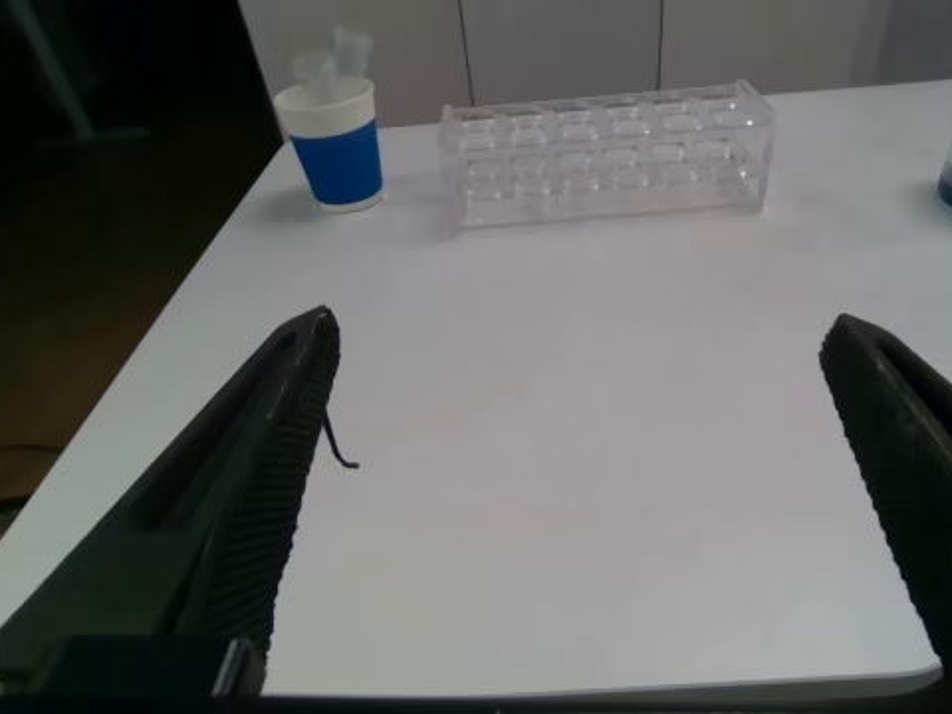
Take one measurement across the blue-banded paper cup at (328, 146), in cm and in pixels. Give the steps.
Physical size ≈ 8.5 cm
Edge pixels: (324, 105), (335, 210)
Apparent size = √((335 - 324)² + (210 - 105)²) = 106 px
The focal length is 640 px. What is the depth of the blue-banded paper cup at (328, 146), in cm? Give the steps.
Distance from the camera = focal length × physical size / apparent size = 640 × 8.5 / 106 = 51.3 cm
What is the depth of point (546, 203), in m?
0.483
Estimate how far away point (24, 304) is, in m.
1.968
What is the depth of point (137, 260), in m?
2.112
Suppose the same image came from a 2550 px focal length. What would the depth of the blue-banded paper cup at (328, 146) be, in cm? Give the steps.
Distance from the camera = focal length × physical size / apparent size = 2550 × 8.5 / 106 = 204.5 cm
